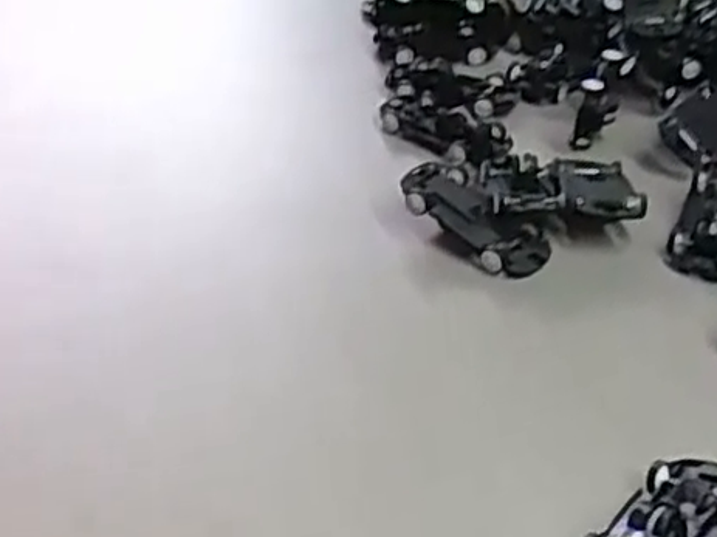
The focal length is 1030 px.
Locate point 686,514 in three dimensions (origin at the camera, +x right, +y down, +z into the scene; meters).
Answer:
(0.093, 0.070, 0.296)

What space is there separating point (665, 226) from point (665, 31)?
155mm

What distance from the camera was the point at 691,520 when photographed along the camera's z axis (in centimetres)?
29.3

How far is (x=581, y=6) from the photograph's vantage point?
1.781 feet

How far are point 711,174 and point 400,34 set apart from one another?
0.594ft

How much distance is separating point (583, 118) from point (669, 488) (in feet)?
0.683

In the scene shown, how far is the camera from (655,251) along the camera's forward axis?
41.5 centimetres

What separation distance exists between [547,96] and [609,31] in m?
0.056

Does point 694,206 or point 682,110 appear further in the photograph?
point 682,110

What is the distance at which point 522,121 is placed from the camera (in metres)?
0.496

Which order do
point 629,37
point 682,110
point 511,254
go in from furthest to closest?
point 629,37, point 682,110, point 511,254

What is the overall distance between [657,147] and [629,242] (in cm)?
7.9

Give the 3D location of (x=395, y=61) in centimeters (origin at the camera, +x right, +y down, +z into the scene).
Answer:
(1.9, -10.5, 52.6)

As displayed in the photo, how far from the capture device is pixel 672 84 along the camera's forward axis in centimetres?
50.7

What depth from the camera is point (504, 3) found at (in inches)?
22.44

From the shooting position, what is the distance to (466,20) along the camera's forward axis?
0.544 m

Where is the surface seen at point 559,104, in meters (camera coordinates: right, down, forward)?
(0.098, -0.080, 0.506)

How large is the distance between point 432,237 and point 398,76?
127mm

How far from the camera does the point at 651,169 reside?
0.470 metres

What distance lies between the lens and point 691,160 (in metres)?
0.459

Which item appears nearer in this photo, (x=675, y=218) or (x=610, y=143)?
(x=675, y=218)

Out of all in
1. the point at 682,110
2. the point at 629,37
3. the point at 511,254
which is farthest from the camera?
the point at 629,37

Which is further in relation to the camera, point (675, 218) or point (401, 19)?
point (401, 19)
